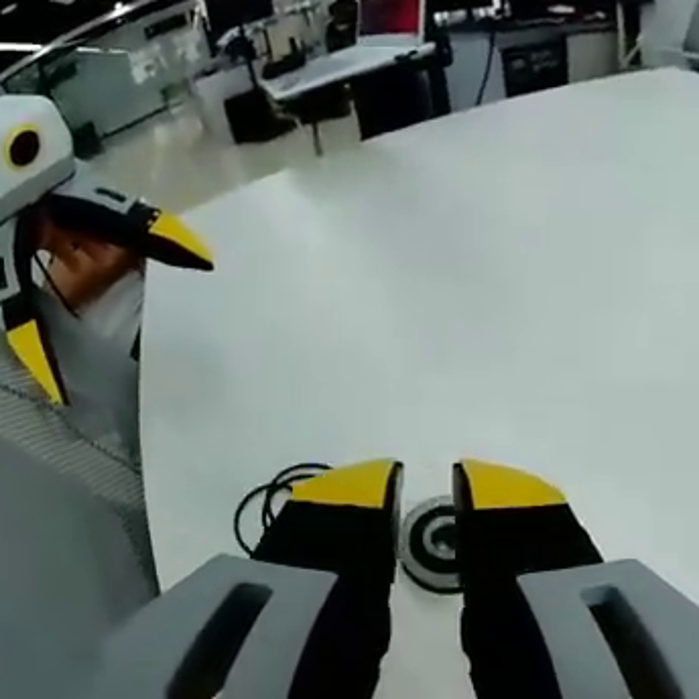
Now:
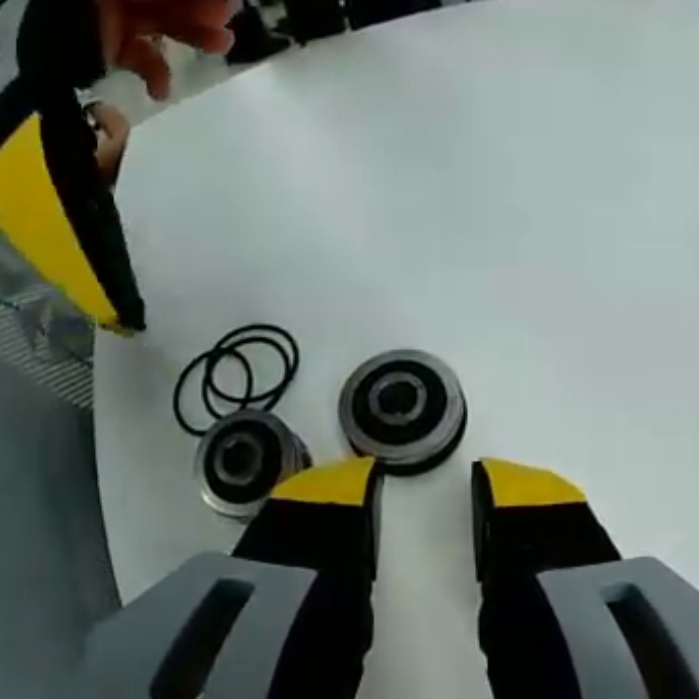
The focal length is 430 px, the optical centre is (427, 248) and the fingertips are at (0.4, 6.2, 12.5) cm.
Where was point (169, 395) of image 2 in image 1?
[229, 519]
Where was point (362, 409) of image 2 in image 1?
[418, 545]
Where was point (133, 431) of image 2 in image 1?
[181, 523]
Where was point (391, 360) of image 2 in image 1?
[440, 504]
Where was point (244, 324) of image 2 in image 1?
[291, 460]
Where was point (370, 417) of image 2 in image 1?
[424, 552]
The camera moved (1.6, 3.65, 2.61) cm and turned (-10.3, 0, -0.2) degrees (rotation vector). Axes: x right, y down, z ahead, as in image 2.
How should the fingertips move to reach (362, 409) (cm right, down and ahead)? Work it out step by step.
Same point in image 1: (418, 545)
Lens distortion: noticeable, but triangulation still works here
With the camera's turn undone = (418, 545) rotated by (10.3, 0, 0.2) degrees = (418, 442)
Disparity in x = 418 - 362 = 56 px
Pixels from centre = 418 - 427 = -9 px
Depth = (focal length * move right - pixels from centre * move ahead) / disparity = (430 * 1.6 - (-9) * 2.61) / 56 = (688 - (-23.49)) / 56 = 711.49 / 56 = 12.7 cm
Right of the camera: about -2.0 cm
Down from the camera: about 5.1 cm
Offset = (right, down, depth) - fingertips = (-2.0, 5.1, 12.7) - (0.4, 6.2, 12.5) = (-2.4, -1.1, 0.2) cm
Between the fingers? maybe
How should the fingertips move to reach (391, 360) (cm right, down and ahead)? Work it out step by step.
Same point in image 1: (440, 504)
Lens distortion: too large to triangulate
Estimated depth: about 14.6 cm
Right of the camera = (x - centre x) * depth / focal length = (391 - 427) * 14.6 / 430 = -1.2 cm
Down from the camera = (y - centre y) * depth / focal length = (360 - 248) * 14.6 / 430 = 3.8 cm
Offset = (right, down, depth) - fingertips = (-1.2, 3.8, 14.6) - (0.4, 6.2, 12.5) = (-1.6, -2.4, 2.1) cm
Between the fingers? no
